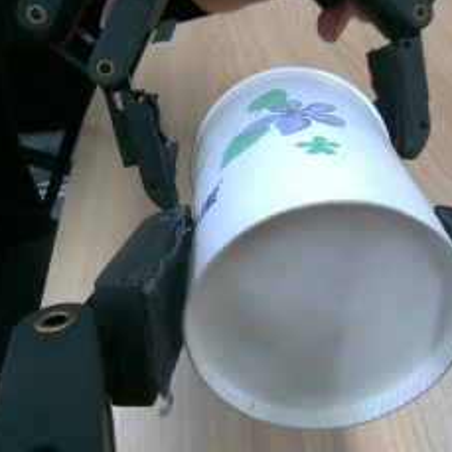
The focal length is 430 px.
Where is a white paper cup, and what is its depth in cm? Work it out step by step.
Position in the image: (328, 308)
Opposite edges: (184, 323), (418, 187)
Apparent size = sqrt((418 - 184)**2 + (323 - 187)**2) = 271 px
Real size ~ 4.9 cm
Distance = focal length * real size / apparent size = 430 * 4.9 / 271 = 7.8 cm
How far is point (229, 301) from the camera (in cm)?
7.5
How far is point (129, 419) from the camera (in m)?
0.201
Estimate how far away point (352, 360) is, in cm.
8.0
